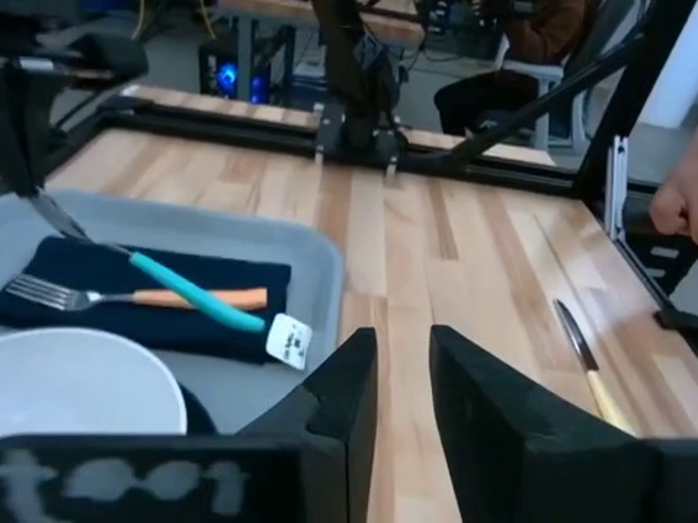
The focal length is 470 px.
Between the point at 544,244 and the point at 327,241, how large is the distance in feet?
0.968

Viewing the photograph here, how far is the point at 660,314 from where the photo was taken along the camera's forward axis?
501mm

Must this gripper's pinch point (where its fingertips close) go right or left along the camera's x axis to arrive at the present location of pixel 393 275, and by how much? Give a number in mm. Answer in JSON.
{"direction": "right", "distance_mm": 34}

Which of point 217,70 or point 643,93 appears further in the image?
point 217,70

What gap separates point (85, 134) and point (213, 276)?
0.352 metres

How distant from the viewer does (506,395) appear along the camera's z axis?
70mm

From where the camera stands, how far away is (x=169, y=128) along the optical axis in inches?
27.51

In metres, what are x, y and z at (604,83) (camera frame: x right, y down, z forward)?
(0.345, -0.241, 0.621)

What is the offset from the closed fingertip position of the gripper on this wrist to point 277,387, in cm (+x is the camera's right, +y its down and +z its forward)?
(-6.9, 7.7, 25.5)

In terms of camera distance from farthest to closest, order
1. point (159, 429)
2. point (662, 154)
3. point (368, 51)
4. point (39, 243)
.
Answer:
1. point (662, 154)
2. point (368, 51)
3. point (39, 243)
4. point (159, 429)

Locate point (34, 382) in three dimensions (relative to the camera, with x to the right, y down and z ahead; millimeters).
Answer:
(-186, 72, 281)

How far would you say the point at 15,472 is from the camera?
3.6cm

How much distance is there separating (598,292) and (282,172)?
0.433 meters

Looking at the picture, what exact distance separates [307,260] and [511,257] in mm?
251

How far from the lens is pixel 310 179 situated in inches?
25.92

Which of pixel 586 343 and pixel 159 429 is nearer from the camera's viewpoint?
pixel 159 429

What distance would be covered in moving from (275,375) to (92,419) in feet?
0.423

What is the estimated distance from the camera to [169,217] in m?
0.505

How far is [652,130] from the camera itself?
3.799 meters

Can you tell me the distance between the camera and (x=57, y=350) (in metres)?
0.286

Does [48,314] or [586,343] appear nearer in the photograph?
[48,314]

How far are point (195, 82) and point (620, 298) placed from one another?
280.4 centimetres

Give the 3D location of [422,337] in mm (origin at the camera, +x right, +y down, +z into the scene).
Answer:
(68, 71, 434)

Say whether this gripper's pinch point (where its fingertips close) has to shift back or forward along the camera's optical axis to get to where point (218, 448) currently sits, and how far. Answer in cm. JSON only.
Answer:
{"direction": "back", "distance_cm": 7.3}

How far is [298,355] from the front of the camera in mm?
384

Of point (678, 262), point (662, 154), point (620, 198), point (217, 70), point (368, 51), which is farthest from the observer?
point (662, 154)

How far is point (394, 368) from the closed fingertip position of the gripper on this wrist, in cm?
30.0
